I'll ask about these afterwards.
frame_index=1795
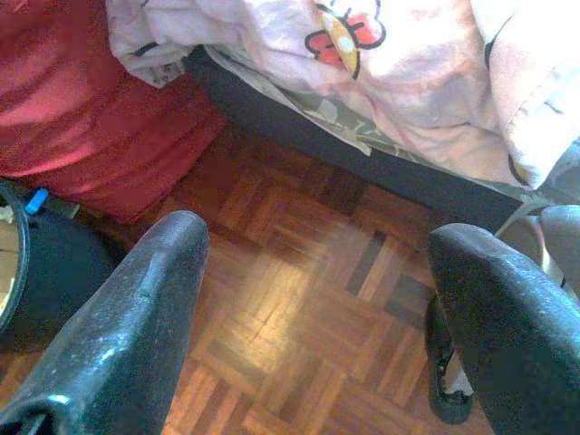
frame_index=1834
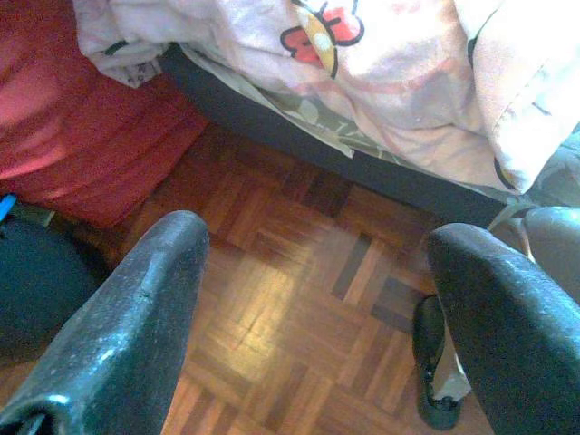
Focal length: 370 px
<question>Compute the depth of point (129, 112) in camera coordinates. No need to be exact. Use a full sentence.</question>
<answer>The distance between the camera and point (129, 112) comes out to 60 cm.</answer>
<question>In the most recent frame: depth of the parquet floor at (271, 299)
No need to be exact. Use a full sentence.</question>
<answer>Looking through the camera, the parquet floor at (271, 299) is about 67 cm away.</answer>
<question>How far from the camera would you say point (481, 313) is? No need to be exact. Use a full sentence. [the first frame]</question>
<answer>Point (481, 313) sits 8 cm from the camera.</answer>
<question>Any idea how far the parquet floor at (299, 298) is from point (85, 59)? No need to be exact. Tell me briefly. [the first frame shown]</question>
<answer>Straight-line distance, the parquet floor at (299, 298) to point (85, 59): 51 cm.</answer>
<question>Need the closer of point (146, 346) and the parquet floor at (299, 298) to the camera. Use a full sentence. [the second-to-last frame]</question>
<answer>When point (146, 346) and the parquet floor at (299, 298) are compared by distance to the camera, the closer is point (146, 346).</answer>
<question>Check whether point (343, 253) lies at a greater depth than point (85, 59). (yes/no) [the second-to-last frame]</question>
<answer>Yes.</answer>
